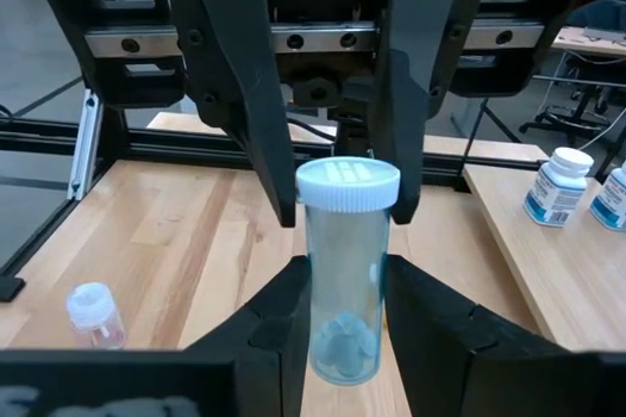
remaining TCP advance to the white-capped bottle at (552, 197): 31.2cm
the pale blue medicine bottle at (346, 184) height off gripper centerline, wrist view: 3.0cm up
the white-capped bottle at (552, 197) horizontal side vs hand: Right
distance camera to the pale blue medicine bottle at (346, 184): 8.7cm
